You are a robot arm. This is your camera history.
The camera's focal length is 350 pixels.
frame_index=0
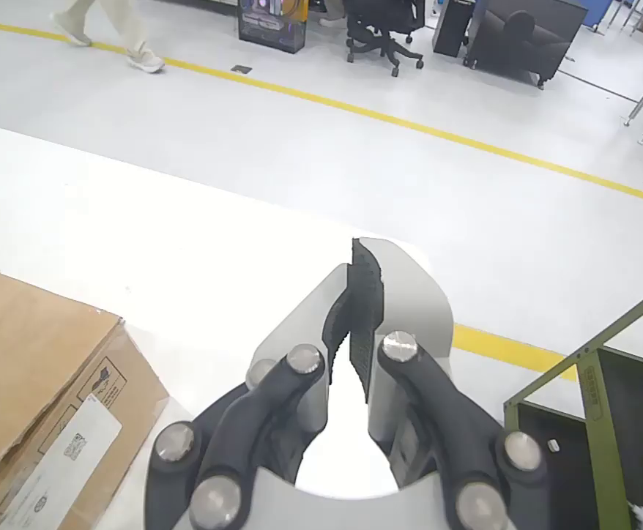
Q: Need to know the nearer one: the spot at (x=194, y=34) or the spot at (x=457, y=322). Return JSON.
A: {"answer": "spot at (x=457, y=322)"}
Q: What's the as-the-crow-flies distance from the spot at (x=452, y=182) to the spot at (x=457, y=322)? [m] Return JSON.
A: {"answer_m": 0.88}
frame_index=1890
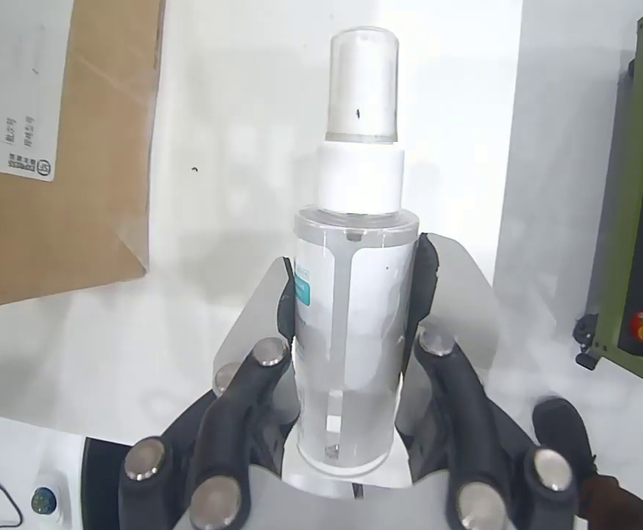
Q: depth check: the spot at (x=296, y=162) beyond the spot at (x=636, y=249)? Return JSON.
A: {"answer": false}
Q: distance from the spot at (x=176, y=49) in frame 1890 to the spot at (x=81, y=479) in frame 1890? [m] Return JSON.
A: {"answer_m": 0.70}
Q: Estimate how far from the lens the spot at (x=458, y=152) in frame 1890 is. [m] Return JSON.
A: {"answer_m": 0.20}
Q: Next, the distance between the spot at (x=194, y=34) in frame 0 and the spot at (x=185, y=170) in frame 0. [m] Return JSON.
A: {"answer_m": 1.70}
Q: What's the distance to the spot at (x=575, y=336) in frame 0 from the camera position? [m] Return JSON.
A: {"answer_m": 1.25}
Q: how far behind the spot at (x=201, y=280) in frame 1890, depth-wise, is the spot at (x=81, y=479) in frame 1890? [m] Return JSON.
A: {"answer_m": 0.36}
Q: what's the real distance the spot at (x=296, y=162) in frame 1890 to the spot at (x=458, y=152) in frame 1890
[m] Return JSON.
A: {"answer_m": 0.10}
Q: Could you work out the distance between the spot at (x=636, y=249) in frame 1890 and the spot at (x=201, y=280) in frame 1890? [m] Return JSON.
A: {"answer_m": 0.78}
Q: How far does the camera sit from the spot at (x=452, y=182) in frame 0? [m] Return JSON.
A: {"answer_m": 1.82}
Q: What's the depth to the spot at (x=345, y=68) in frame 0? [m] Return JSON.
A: {"answer_m": 2.60}
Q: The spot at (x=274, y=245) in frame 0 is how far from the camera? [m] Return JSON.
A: {"answer_m": 0.56}
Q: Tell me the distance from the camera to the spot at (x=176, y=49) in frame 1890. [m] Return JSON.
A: {"answer_m": 0.23}
